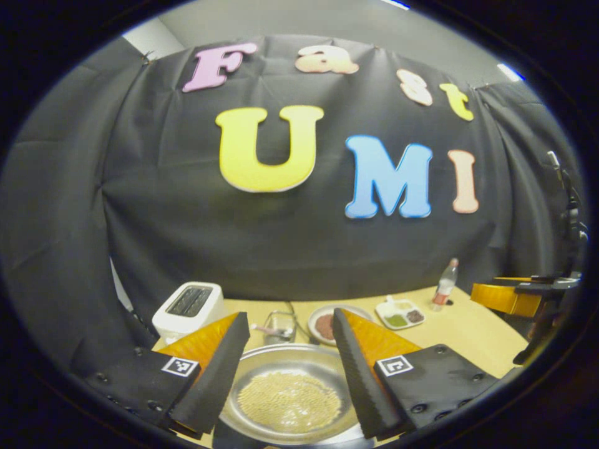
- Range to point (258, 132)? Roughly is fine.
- around 61 centimeters
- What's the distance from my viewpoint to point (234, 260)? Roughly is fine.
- around 67 centimeters
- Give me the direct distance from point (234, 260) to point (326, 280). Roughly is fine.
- around 35 centimeters
